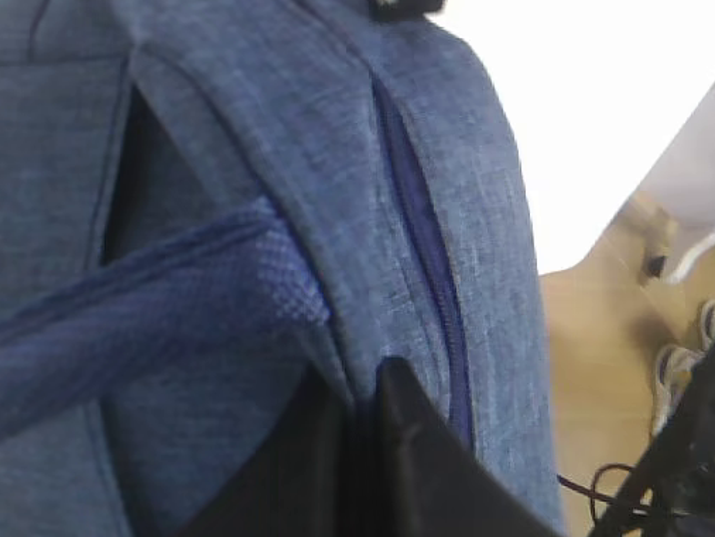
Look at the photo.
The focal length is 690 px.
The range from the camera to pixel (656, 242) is 176.1 cm.
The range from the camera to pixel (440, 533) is 7.2 cm.
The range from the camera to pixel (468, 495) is 7.9 cm.
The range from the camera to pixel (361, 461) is 10.2 cm.
